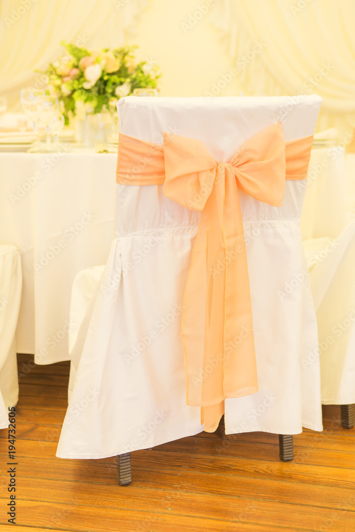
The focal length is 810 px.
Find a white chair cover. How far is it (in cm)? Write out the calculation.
Location: (155, 290)
Edge pixels: (147, 447), (246, 98)
Size in pixels = sqrt((246 - 147)^2 + (447 - 98)^2) = 363 px
True size: about 90.4 cm
Distance from the camera = focal length * true size / size in pixels = 810 * 90.4 / 363 = 201.7 cm
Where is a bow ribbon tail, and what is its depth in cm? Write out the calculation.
Location: (238, 301)
Edge pixels: (230, 167), (241, 395)
Size in pixels = sqrt((241 - 230)^2 + (395 - 167)^2) = 228 px
True size: about 56.8 cm
Distance from the camera = focal length * true size / size in pixels = 810 * 56.8 / 228 = 201.8 cm
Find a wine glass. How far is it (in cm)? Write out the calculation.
Location: (48, 115)
Edge pixels: (48, 95), (48, 151)
Size in pixels = 151 - 95 = 56 px
True size: about 17.3 cm
Distance from the camera = focal length * true size / size in pixels = 810 * 17.3 / 56 = 250.2 cm
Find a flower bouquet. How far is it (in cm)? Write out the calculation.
Location: (98, 77)
Edge pixels: (49, 82), (157, 71)
Size in pixels = sqrt((157 - 49)^2 + (82 - 71)^2) = 109 px
True size: about 35.8 cm
Distance from the camera = focal length * true size / size in pixels = 810 * 35.8 / 109 = 266.0 cm
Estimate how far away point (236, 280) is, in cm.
198.9
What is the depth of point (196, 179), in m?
1.915
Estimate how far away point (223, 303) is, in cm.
200.1
